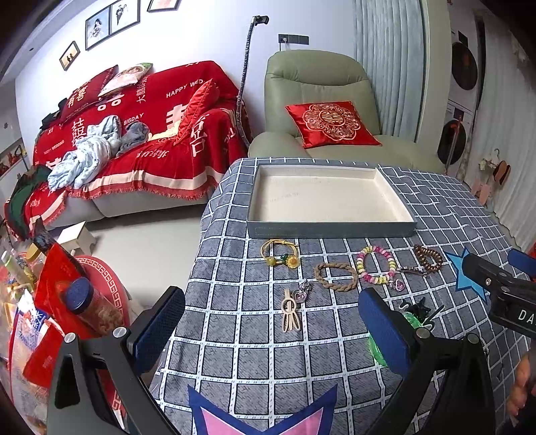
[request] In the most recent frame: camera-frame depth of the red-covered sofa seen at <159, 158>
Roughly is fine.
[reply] 0.91 meters.
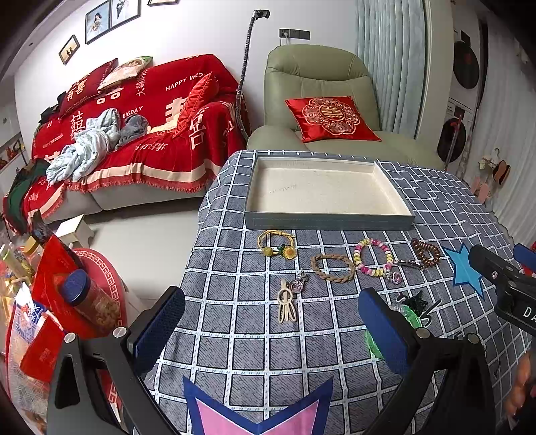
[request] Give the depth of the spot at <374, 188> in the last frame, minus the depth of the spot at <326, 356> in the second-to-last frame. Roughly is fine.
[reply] 0.23 meters.
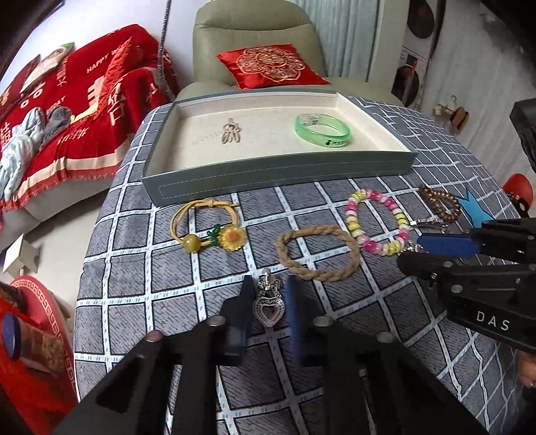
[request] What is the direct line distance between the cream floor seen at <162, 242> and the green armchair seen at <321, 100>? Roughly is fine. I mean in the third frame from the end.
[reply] 1.31 meters.
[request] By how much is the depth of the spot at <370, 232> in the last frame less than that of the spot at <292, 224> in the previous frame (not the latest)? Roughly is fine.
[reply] 0.16 meters.
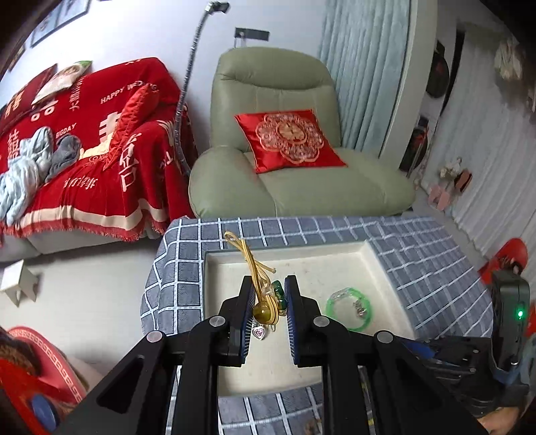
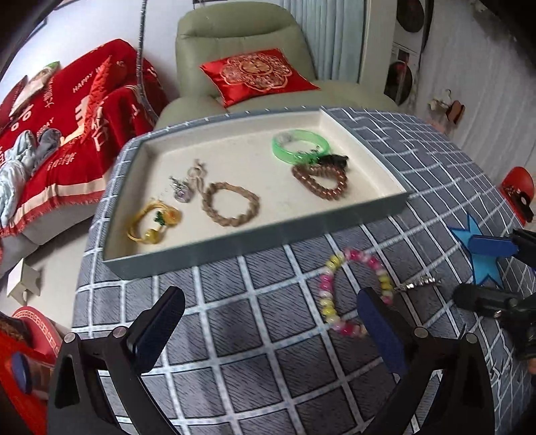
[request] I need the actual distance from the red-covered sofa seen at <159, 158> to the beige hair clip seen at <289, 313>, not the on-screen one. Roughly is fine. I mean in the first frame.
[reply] 1.02 meters.
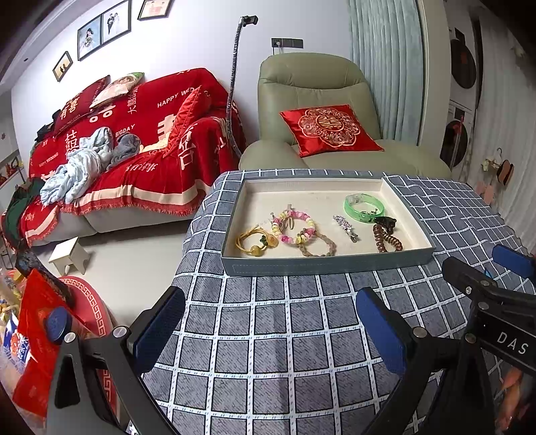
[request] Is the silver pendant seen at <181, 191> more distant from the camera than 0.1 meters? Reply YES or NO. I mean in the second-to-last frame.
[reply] YES.
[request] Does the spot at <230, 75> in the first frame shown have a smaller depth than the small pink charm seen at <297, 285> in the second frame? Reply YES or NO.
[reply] NO.
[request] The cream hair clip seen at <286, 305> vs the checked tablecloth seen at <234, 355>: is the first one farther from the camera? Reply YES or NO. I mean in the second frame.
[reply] YES.
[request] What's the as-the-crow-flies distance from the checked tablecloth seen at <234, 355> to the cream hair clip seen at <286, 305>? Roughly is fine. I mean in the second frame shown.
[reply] 0.08 meters.
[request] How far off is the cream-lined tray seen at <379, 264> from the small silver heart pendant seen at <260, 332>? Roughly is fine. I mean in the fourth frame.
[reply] 0.23 meters.
